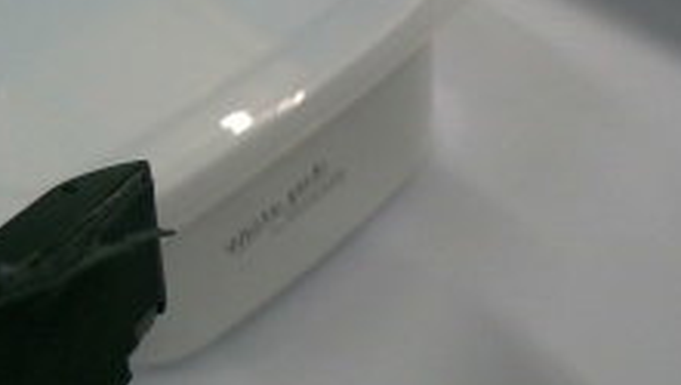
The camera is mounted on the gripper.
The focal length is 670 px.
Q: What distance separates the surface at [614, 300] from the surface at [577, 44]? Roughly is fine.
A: ~8cm
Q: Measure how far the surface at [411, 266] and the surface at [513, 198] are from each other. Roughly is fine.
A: ~3cm
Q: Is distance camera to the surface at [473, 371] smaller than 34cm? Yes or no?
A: Yes
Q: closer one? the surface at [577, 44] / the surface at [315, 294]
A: The surface at [315, 294]
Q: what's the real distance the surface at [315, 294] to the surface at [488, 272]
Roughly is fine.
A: ~4cm
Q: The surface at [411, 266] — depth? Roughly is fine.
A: ~17cm
